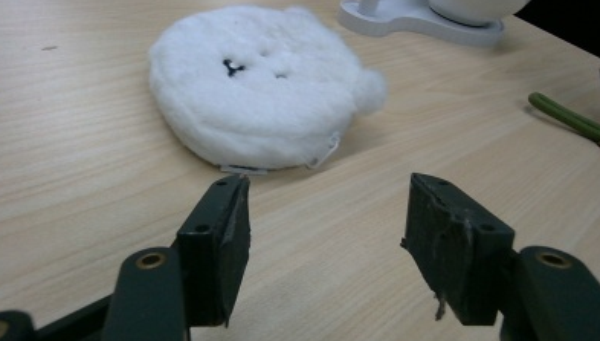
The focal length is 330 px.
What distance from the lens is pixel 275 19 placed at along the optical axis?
235 millimetres

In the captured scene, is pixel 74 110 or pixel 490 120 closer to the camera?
pixel 74 110

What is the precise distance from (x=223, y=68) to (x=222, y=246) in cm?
14.7

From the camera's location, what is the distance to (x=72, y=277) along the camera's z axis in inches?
4.82

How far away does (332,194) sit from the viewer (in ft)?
0.59

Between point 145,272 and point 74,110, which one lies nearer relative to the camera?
point 145,272

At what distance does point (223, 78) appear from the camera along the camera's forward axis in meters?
0.19

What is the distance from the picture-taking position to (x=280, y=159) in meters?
0.18

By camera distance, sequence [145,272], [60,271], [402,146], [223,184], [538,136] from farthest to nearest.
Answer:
[538,136] → [402,146] → [60,271] → [223,184] → [145,272]

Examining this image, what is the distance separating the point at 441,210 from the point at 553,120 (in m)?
0.30

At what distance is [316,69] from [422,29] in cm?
23.4

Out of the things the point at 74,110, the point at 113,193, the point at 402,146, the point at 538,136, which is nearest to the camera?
the point at 113,193

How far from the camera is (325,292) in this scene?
0.14 meters

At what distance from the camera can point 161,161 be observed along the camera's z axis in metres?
0.17

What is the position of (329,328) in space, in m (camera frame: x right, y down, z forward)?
(0.011, 0.062, 0.129)

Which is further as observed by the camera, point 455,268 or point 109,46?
point 109,46

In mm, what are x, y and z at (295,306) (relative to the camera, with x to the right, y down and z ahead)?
(-2, 55, 133)

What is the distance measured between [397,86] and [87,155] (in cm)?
23.0

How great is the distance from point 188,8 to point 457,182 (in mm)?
269

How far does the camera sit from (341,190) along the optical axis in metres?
0.18

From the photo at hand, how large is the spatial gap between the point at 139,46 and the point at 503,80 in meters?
0.34

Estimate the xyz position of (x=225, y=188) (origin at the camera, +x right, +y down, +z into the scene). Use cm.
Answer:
(-2.0, 0.5, 9.1)

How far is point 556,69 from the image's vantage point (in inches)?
15.63
